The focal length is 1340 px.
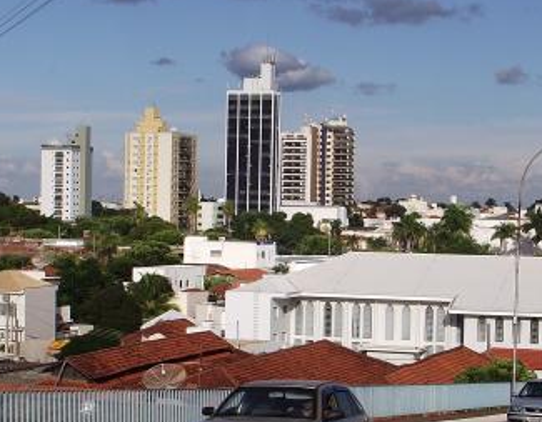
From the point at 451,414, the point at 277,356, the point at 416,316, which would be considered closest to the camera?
the point at 451,414

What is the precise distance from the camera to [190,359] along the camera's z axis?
52583mm

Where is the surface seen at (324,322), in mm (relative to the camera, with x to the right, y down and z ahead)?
(3098, 6491, 77556)

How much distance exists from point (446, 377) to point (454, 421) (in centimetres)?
2087

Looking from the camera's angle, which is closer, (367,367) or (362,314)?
(367,367)

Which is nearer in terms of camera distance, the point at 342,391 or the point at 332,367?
the point at 342,391

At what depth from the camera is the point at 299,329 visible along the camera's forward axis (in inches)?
3100

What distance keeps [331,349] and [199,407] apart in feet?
100

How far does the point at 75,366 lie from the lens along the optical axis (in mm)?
49455

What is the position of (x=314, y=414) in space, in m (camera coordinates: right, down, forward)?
(0.59, 2.78, 18.23)

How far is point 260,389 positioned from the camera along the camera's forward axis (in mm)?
18688

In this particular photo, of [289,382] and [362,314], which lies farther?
[362,314]

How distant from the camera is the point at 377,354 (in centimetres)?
7612

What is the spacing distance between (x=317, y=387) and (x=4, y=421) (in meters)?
4.77

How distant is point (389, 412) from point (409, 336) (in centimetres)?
4021

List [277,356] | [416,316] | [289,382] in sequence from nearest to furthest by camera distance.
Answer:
1. [289,382]
2. [277,356]
3. [416,316]

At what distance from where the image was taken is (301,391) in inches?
729

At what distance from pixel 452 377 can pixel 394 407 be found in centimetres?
2073

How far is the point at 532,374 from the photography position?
5652cm

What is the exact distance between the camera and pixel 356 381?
5329 centimetres

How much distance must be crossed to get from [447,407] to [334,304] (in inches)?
1442

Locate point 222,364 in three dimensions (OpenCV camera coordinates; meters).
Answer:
(-1.84, 5.84, 50.81)

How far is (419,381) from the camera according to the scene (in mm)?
55363
